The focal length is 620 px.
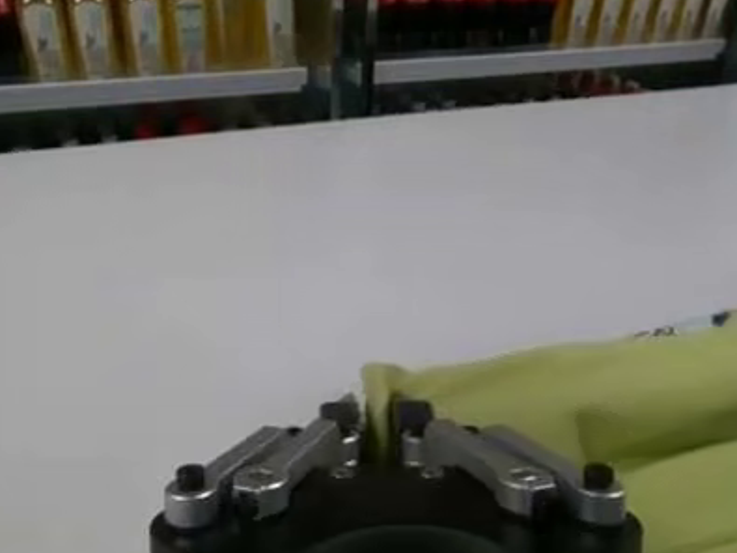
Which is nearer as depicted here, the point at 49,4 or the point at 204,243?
the point at 204,243

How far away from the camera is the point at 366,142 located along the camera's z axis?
526 mm

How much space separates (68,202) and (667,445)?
0.370m

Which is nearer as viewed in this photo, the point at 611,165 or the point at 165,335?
the point at 165,335

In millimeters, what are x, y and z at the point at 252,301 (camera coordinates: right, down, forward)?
(-60, 13, 317)

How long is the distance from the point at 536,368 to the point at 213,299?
6.42 inches

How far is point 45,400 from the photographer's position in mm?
247

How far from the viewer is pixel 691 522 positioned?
0.214 metres

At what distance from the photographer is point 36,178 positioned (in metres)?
0.427

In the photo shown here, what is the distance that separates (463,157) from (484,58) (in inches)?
28.94

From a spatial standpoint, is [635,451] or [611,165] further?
[611,165]

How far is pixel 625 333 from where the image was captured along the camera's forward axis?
31.4cm

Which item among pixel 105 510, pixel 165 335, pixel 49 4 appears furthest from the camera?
pixel 49 4

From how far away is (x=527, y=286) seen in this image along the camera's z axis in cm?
34.6

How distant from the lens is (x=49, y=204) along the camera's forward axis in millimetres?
395

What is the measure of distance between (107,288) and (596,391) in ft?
0.792

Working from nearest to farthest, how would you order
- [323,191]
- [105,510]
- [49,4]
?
[105,510] → [323,191] → [49,4]

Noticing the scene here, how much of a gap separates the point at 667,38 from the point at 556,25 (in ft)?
0.951

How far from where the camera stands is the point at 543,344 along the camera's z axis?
0.990 ft

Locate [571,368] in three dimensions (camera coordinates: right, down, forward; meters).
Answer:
(0.081, 0.037, 0.252)

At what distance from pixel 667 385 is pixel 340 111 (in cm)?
84.2

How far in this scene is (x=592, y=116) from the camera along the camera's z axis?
2.041 feet

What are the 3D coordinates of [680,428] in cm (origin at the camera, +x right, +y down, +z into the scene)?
(11.9, 5.8, 24.2)
